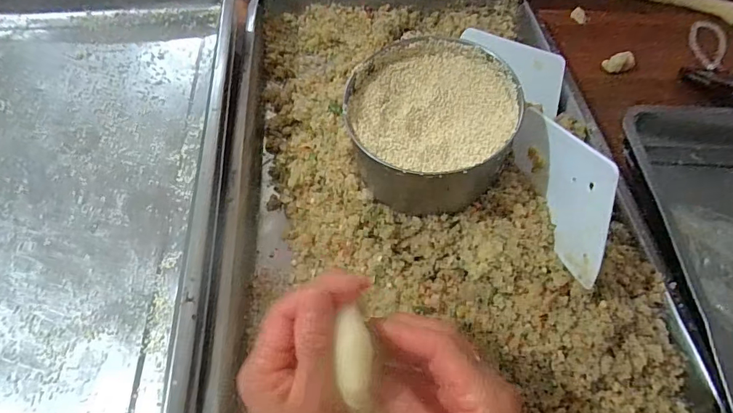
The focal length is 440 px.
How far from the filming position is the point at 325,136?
1.525ft

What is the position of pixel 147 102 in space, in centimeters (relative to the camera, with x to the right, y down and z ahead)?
(-24.2, -11.5, 48.6)

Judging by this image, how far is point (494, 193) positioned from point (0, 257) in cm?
42.6

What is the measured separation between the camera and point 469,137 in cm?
34.7

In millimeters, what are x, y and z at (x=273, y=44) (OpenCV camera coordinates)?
(-124, -215, 584)

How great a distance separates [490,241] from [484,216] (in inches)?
0.84

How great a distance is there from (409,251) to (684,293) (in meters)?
0.231

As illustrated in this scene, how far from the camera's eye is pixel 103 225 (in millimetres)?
403

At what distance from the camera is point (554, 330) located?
338 mm

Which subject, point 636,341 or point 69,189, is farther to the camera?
point 69,189

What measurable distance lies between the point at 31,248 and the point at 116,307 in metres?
0.103

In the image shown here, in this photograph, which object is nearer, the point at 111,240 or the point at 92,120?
the point at 111,240

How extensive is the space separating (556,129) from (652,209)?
14.6 cm

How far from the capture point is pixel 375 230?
40.2 cm

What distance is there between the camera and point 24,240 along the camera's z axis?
0.389 metres

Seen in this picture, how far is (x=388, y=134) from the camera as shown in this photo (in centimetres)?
35.9

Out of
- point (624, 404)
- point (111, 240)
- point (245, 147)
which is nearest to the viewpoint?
point (624, 404)

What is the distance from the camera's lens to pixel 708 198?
46.5 centimetres

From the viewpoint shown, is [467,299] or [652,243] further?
[652,243]

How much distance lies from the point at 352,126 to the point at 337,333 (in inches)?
6.95

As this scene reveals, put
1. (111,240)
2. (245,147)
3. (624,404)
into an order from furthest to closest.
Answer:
1. (245,147)
2. (111,240)
3. (624,404)

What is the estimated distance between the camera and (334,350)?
8.73 inches

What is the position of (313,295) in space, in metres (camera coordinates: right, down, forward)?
(-0.027, 0.045, 0.223)
